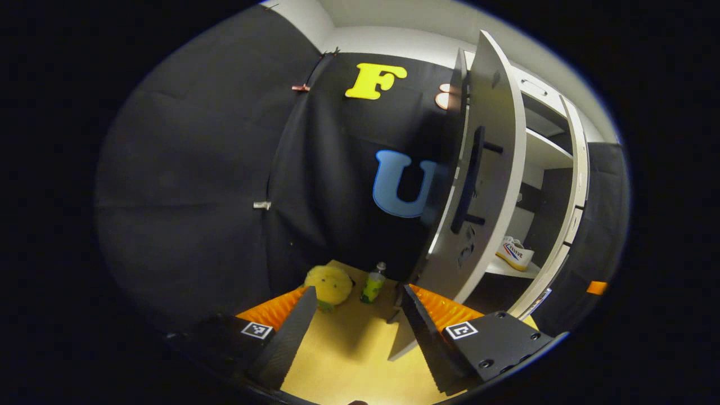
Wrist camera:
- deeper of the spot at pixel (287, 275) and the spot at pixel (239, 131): the spot at pixel (287, 275)
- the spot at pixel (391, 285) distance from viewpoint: 0.70 m
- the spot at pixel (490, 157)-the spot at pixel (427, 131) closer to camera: the spot at pixel (490, 157)
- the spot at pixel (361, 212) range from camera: 0.79 m
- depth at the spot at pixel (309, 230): 0.86 m
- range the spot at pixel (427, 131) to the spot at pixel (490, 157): 0.58 m
